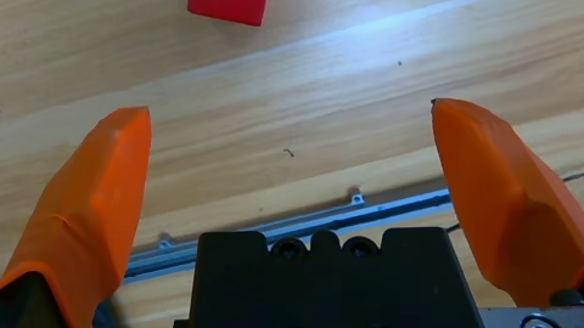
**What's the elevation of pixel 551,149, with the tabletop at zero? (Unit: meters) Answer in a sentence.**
It's 0.000 meters up.

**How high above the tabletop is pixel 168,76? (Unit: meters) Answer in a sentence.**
It's 0.000 meters up.

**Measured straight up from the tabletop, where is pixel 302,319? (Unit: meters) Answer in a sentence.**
Its height is 0.240 meters.

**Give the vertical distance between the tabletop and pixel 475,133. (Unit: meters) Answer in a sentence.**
It's 0.187 meters up.

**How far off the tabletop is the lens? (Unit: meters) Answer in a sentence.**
It's 0.294 meters up.

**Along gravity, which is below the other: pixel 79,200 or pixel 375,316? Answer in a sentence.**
It's pixel 79,200.

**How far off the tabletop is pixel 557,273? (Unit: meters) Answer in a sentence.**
Its height is 0.219 meters.

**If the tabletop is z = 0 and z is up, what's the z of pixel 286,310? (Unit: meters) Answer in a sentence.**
Its height is 0.238 meters.

